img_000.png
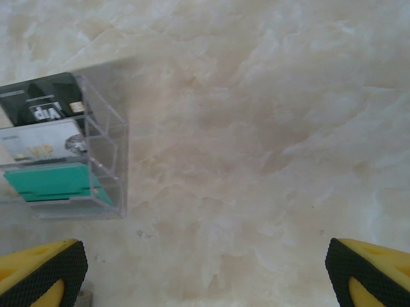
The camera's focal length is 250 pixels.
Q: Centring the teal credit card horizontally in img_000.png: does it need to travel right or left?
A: right
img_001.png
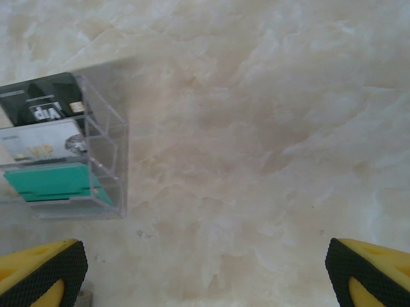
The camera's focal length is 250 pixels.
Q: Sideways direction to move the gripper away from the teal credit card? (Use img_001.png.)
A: right
